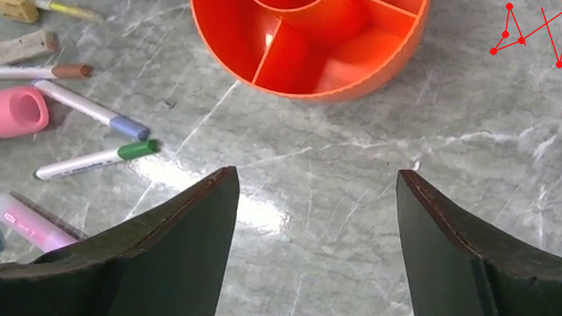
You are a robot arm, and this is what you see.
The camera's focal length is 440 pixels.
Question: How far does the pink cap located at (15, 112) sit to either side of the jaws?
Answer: Left: 26.4 cm.

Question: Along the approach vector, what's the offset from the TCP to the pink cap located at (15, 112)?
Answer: 16.1 cm.

